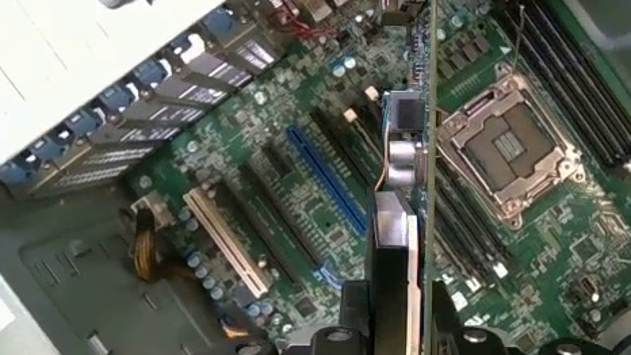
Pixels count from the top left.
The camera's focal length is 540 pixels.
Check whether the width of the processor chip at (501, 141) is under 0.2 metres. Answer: Yes
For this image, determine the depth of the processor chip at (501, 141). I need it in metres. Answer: 0.373
